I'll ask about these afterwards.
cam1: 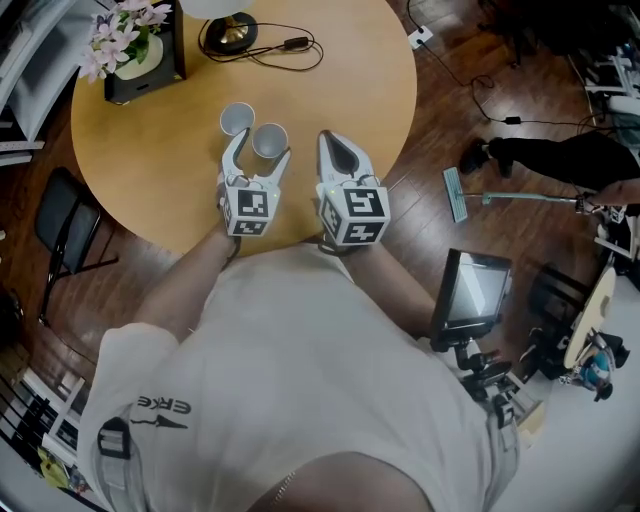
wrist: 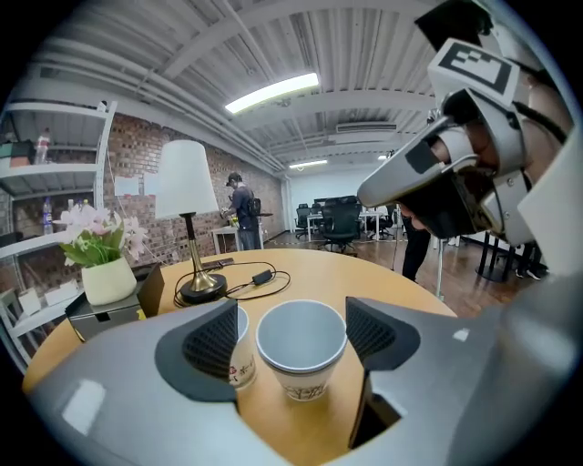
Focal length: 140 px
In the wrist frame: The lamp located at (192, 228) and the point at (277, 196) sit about 5.2 m from each other.
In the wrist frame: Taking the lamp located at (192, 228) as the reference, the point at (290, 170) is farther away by 4.8 m.
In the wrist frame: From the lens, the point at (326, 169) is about 4.7 m away.
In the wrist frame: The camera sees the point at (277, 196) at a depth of 5.3 m.
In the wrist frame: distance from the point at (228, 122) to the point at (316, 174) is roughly 3.7 m
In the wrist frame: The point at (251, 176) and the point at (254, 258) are 3.5 m apart.
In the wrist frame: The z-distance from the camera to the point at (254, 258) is 0.6 m.
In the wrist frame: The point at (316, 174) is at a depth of 4.9 m.
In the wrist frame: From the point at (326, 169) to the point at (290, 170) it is 1.4 m.
